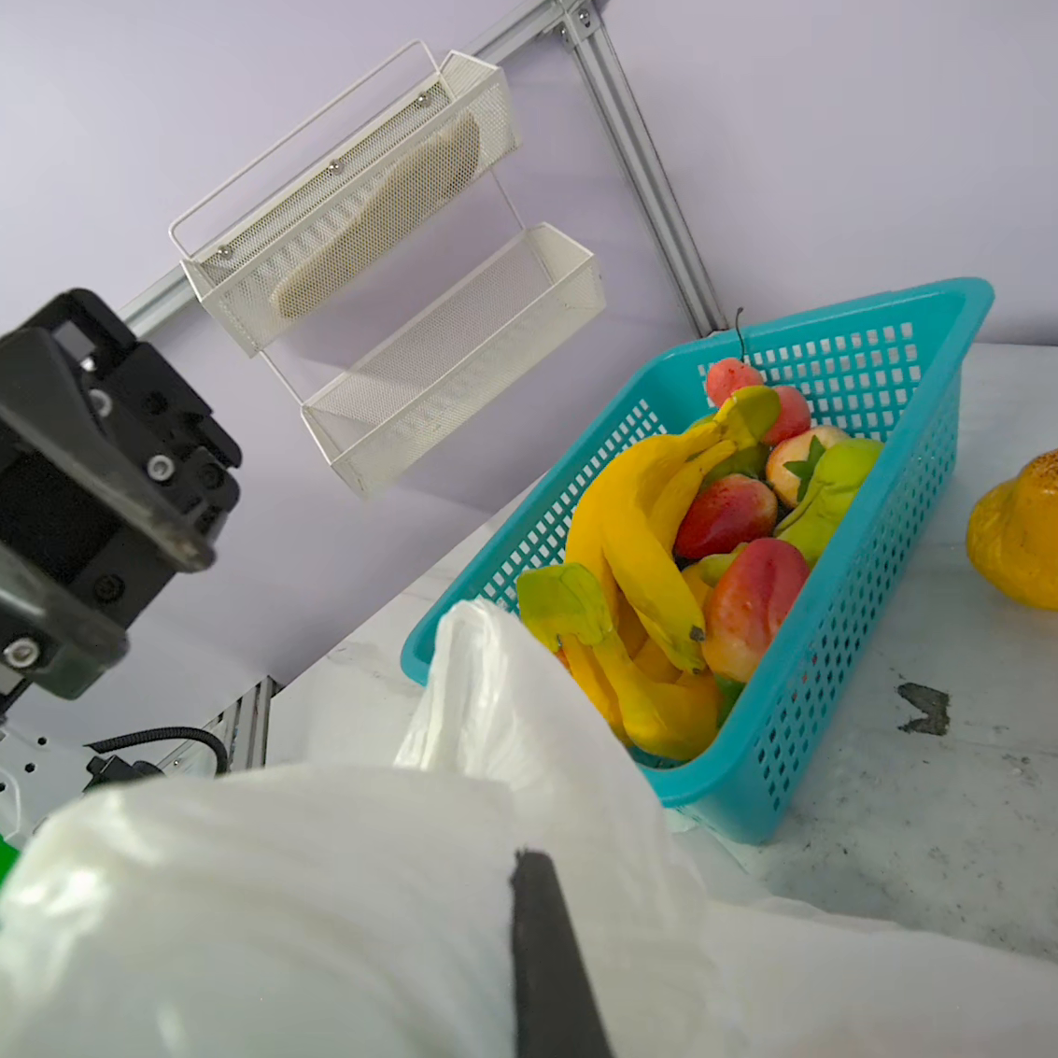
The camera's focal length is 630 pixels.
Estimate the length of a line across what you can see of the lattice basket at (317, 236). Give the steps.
Physical size ≈ 33.1 cm
Opposite edges: (302, 125), (509, 384)
Apparent size = √((509 - 302)² + (384 - 125)²) = 332 px
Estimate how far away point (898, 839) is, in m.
0.277
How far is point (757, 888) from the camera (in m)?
0.294
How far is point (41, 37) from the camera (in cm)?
56.7
